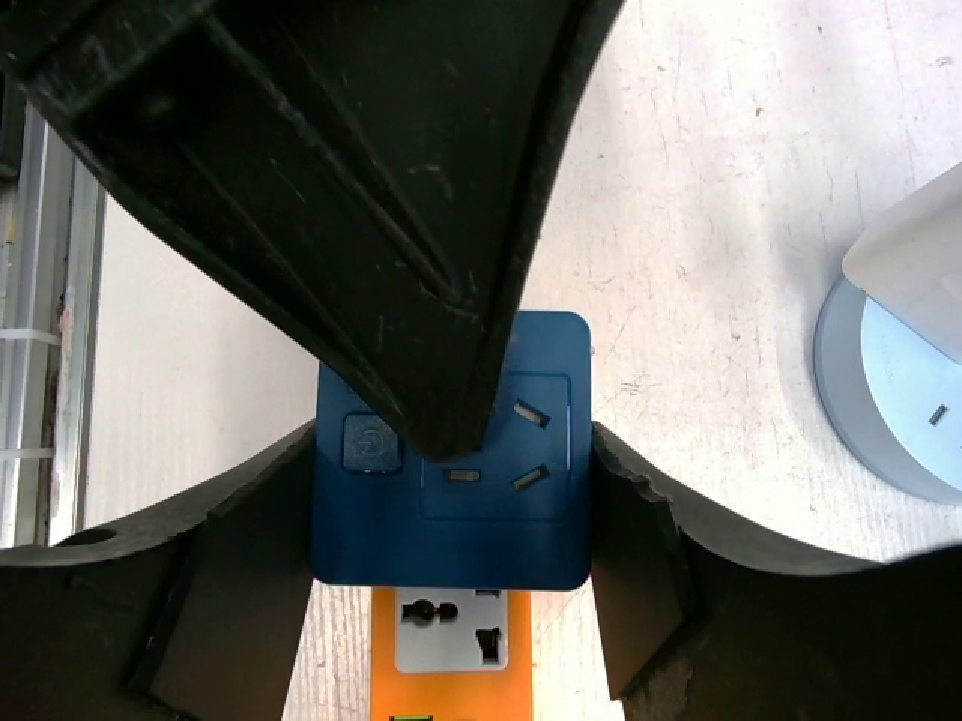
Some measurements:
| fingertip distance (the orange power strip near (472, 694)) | 7.4 centimeters |
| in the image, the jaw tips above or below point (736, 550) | above |
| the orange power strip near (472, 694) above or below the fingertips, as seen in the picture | below |
